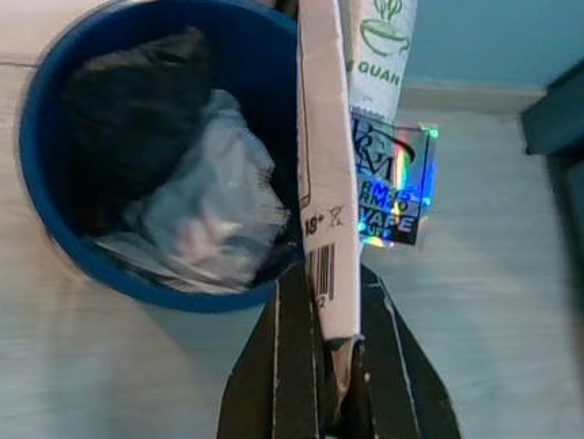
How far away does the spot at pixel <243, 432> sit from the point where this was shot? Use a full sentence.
Measured from the camera, the spot at pixel <243, 432> is 0.069 m away.
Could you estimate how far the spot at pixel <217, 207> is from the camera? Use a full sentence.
In camera coordinates, the spot at pixel <217, 207> has a depth of 0.583 m.
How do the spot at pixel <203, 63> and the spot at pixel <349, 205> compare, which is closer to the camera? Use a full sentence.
Out of the spot at pixel <203, 63> and the spot at pixel <349, 205>, closest to the camera is the spot at pixel <349, 205>.
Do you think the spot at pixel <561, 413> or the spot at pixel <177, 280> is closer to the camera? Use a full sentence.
Of the spot at pixel <177, 280> and the spot at pixel <561, 413>, the one nearer the lens is the spot at pixel <177, 280>.
